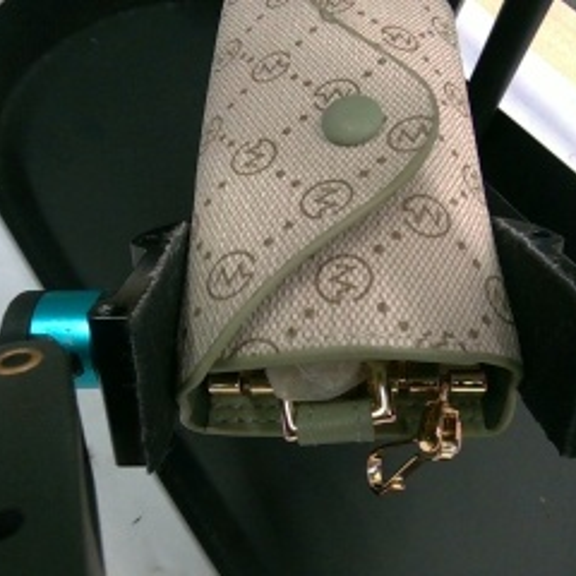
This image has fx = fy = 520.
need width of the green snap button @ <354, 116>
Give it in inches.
Approx. 0.4 in.

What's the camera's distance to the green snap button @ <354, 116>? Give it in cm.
Approx. 9.3 cm.

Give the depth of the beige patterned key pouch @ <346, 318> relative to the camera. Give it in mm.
Approx. 80 mm.

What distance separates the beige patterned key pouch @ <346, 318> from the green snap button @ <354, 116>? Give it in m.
Approx. 0.038 m.

